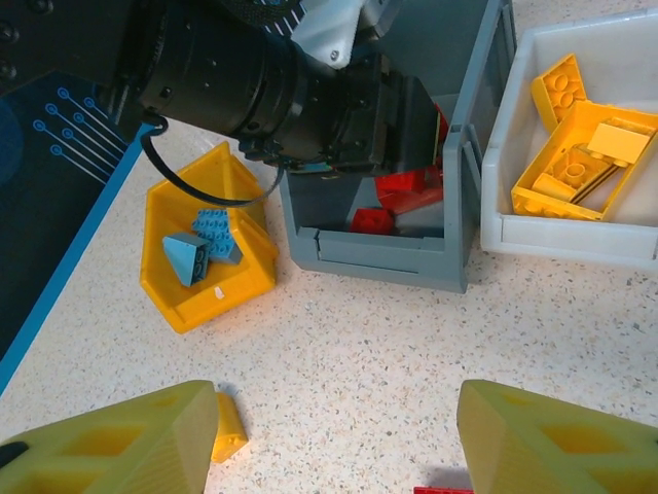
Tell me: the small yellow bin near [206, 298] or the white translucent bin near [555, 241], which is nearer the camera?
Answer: The white translucent bin.
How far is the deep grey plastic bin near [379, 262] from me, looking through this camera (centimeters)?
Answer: Approximately 31.3 centimeters.
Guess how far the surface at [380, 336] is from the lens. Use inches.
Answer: Approximately 13.3 inches.
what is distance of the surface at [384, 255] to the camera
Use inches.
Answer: Approximately 12.2 inches.
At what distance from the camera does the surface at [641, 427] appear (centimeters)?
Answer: Approximately 6.7 centimeters.
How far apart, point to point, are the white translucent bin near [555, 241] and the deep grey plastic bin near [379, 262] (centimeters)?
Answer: Approximately 12.3 centimeters.
